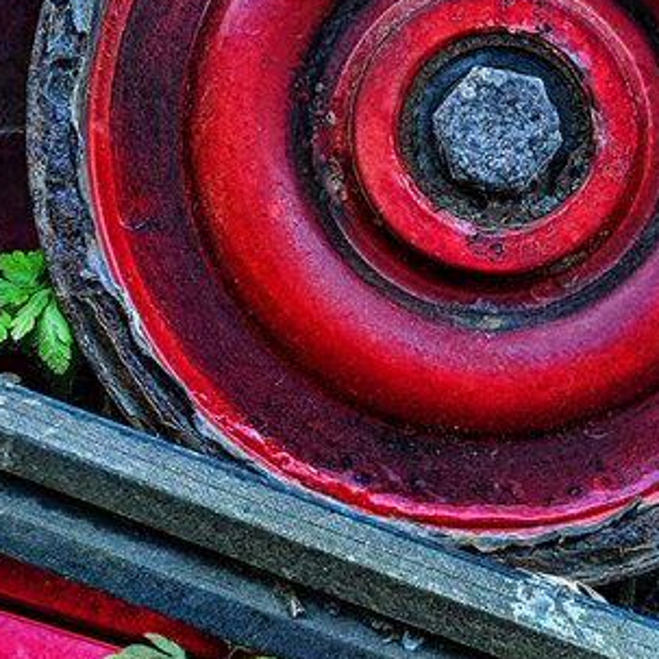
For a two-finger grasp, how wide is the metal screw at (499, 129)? My estimate is 1.5 cm.
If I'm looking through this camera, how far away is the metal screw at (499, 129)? Approximately 24.6 cm.
